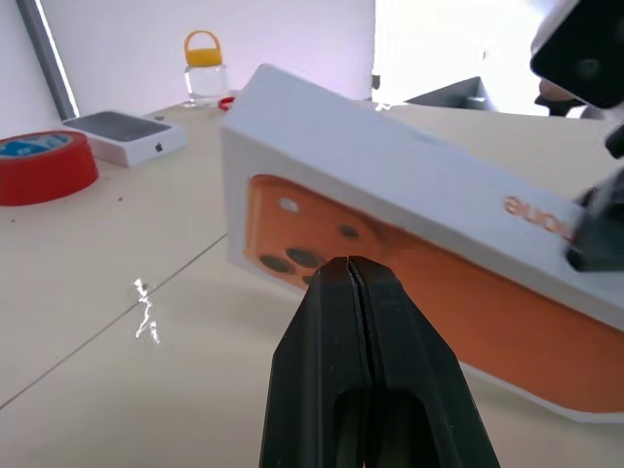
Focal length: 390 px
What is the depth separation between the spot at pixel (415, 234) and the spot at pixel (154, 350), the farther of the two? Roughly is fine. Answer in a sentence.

Measured from the camera, the spot at pixel (154, 350) sits behind the spot at pixel (415, 234) by 11 centimetres.

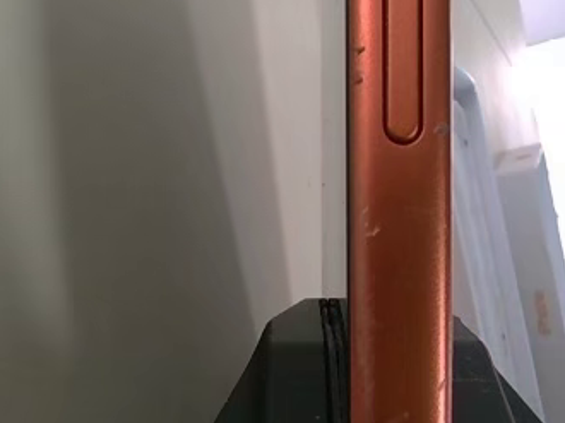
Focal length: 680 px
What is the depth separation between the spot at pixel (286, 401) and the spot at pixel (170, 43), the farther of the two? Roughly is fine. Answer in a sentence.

Measured from the camera, the spot at pixel (170, 43) sits behind the spot at pixel (286, 401) by 6 centimetres.

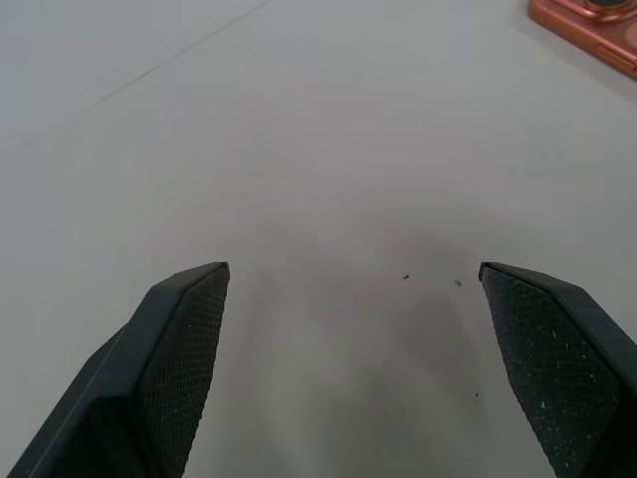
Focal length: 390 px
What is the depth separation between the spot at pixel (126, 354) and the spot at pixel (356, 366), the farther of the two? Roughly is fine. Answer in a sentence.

Measured from the camera, the spot at pixel (356, 366) sits behind the spot at pixel (126, 354) by 5 centimetres.

